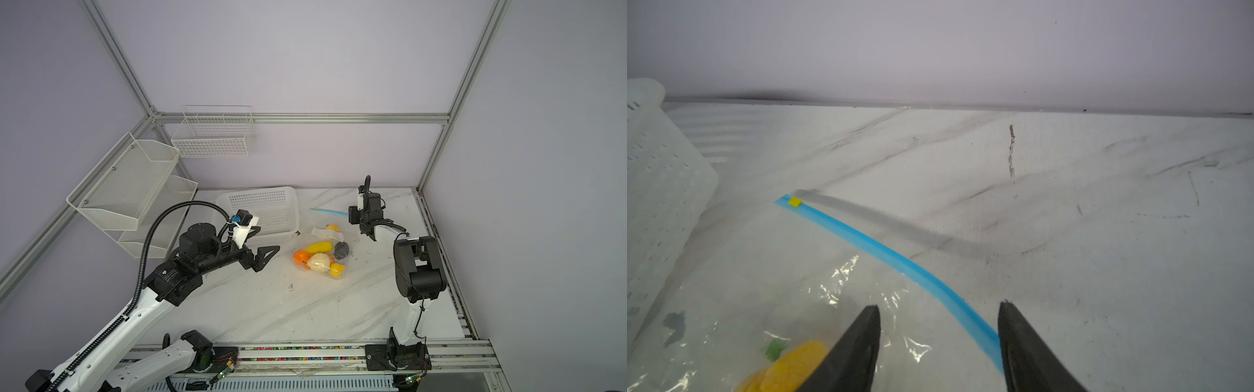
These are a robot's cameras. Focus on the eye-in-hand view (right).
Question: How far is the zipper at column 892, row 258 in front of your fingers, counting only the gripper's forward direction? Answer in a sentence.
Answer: Along where the gripper points, the separation between its tips and the zipper at column 892, row 258 is 10.0 centimetres.

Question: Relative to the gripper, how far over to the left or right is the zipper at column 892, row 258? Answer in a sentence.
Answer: The left/right gap between the gripper fingers and the zipper at column 892, row 258 measures 4.1 centimetres left.

